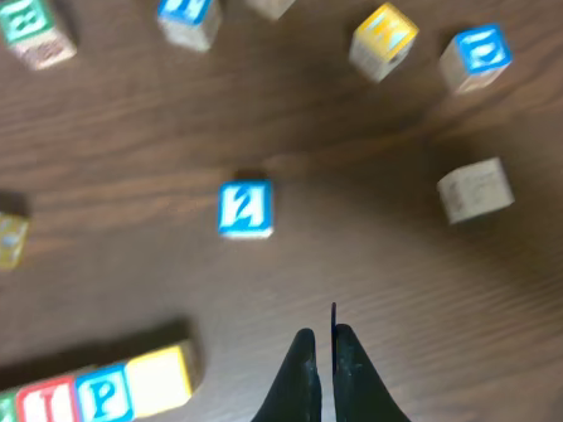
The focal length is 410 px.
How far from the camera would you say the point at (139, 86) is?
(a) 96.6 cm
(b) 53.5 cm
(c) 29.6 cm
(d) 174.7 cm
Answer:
c
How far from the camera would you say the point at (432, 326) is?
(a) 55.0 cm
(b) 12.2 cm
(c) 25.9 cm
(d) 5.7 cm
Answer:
c
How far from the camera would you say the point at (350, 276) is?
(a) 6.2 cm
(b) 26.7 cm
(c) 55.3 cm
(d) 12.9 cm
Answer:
b
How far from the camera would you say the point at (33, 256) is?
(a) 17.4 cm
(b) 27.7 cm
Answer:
b
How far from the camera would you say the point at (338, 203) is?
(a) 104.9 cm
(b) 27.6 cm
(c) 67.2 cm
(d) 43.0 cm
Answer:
b
